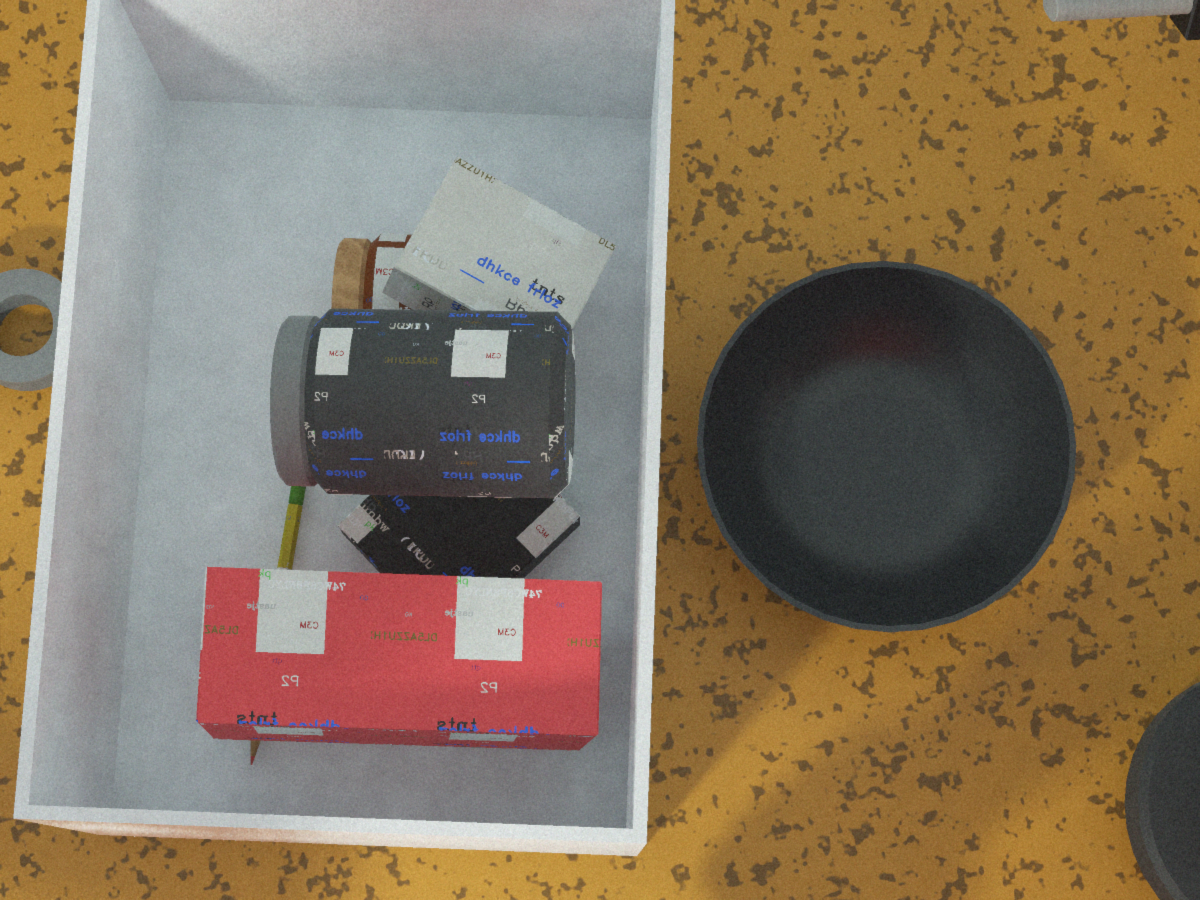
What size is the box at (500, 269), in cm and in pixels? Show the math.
Actual size ≈ 8.4 cm
Edges: (419, 224), (579, 313)
Apparent size = √((579 - 419)² + (313 - 224)²) = 183 px
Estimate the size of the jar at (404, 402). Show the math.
Actual size ≈ 13.0 cm
Edges: (270, 400), (574, 405)
Apparent size = √((574 - 270)² + (405 - 400)²) = 304 px
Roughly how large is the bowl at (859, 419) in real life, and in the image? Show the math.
Actual size ≈ 18.0 cm
Edges: (753, 312), (1020, 580)
Apparent size = √((1020 - 753)² + (580 - 312)²) = 378 px
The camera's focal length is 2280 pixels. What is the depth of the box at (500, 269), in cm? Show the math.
Distance from the camera = focal length × actual size / apparent size = 2280 × 8.4 / 183 = 104.7 cm
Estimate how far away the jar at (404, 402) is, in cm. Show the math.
Distance from the camera = focal length × actual size / apparent size = 2280 × 13.0 / 304 = 97.5 cm
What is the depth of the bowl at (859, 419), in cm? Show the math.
Distance from the camera = focal length × actual size / apparent size = 2280 × 18.0 / 378 = 108.6 cm
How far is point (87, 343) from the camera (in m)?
1.009
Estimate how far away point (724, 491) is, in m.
1.101
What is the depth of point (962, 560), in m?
1.112
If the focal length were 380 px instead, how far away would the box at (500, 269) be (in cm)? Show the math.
Distance from the camera = focal length × actual size / apparent size = 380 × 8.4 / 183 = 17.4 cm
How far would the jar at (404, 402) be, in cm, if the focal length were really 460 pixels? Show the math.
Distance from the camera = focal length × actual size / apparent size = 460 × 13.0 / 304 = 19.7 cm
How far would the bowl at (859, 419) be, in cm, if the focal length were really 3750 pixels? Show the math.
Distance from the camera = focal length × actual size / apparent size = 3750 × 18.0 / 378 = 178.6 cm
